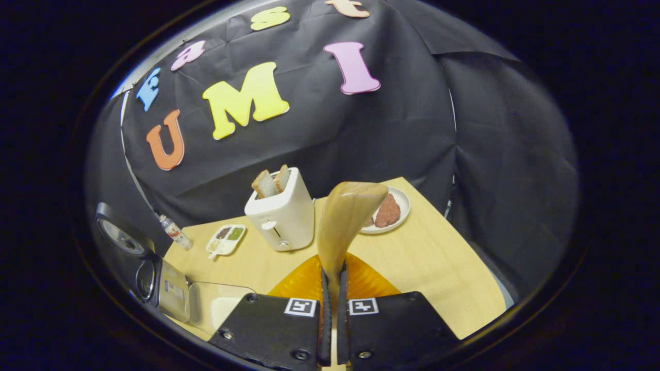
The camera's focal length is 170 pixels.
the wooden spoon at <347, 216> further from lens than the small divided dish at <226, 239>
No.
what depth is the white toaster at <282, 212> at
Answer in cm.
Roughly 33.1 cm.
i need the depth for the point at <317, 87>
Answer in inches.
Roughly 20.3 in.
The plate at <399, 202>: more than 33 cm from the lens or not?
Yes.
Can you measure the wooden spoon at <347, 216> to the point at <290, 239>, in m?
Roughly 0.320 m.
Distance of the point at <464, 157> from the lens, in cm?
Roughly 59.6 cm.
